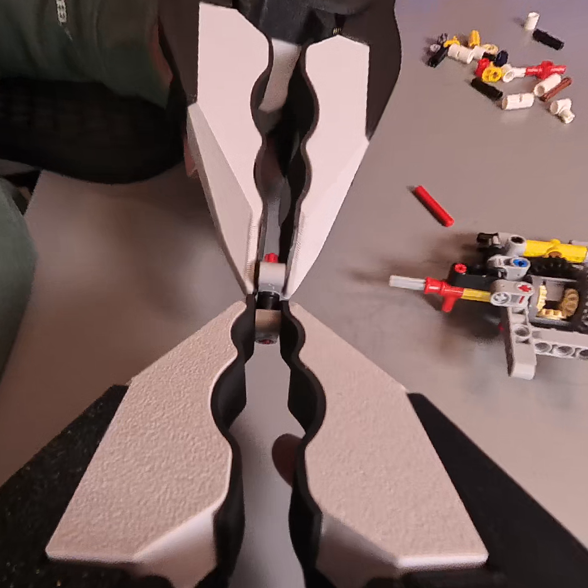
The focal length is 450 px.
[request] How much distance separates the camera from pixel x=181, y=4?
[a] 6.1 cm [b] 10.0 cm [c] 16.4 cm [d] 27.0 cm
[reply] c
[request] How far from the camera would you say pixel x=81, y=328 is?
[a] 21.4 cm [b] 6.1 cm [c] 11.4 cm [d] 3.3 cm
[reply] a
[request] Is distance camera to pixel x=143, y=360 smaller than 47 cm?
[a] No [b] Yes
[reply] b
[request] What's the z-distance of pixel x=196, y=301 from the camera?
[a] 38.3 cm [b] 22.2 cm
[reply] b
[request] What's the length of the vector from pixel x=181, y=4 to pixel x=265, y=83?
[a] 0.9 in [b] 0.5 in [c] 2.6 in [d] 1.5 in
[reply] d
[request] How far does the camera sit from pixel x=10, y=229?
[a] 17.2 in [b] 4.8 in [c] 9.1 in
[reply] c
